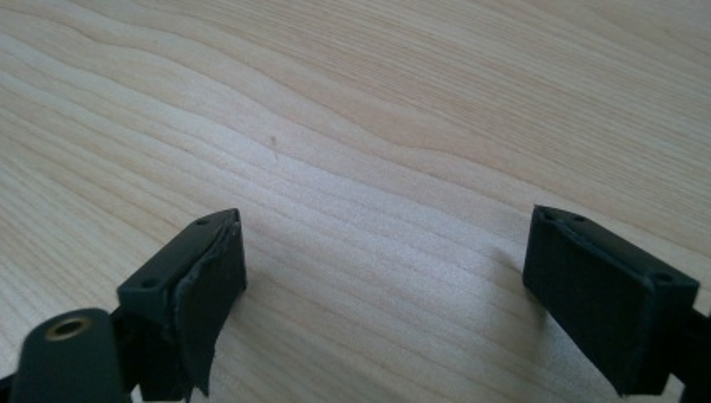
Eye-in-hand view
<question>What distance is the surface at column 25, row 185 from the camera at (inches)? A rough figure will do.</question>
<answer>I'd estimate 5 in.</answer>
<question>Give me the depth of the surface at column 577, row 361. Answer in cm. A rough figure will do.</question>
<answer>Roughly 9 cm from the viewpoint.</answer>
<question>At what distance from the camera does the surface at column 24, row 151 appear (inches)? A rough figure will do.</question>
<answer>5 in.</answer>
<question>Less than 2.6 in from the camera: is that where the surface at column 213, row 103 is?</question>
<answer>No</answer>
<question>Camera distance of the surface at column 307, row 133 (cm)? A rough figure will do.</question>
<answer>Its depth is about 13 cm.</answer>
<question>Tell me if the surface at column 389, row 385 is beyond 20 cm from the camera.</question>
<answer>No</answer>
